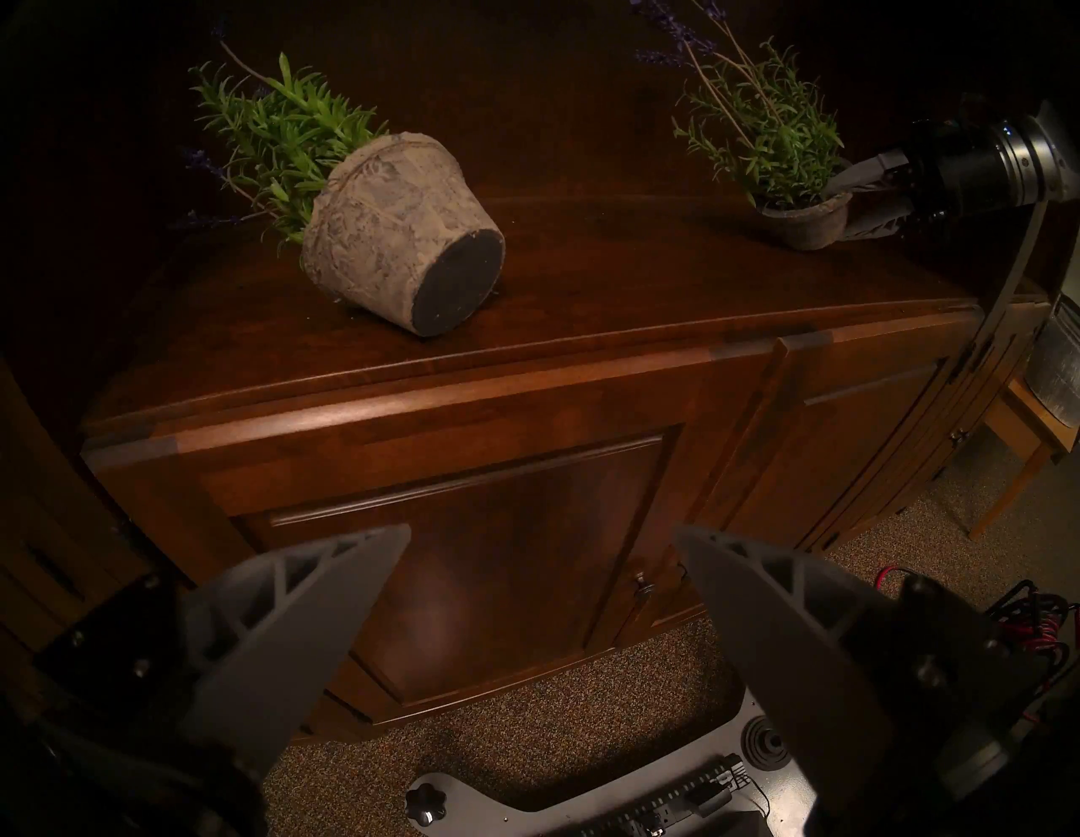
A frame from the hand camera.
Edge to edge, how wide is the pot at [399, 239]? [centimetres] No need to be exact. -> ~9 cm
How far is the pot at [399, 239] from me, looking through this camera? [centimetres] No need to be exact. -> ~17 cm
